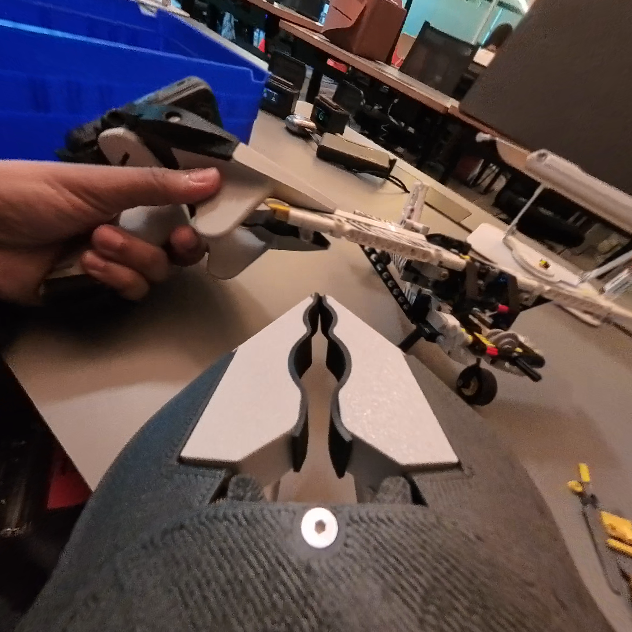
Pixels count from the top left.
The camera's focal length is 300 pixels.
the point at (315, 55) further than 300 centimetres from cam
No

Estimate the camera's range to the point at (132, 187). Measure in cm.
15.3 centimetres

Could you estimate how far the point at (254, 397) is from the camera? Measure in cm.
7.9 centimetres

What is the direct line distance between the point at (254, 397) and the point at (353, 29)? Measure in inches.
95.8 inches

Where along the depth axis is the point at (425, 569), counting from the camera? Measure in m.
0.044 metres

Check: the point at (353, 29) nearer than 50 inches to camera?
No

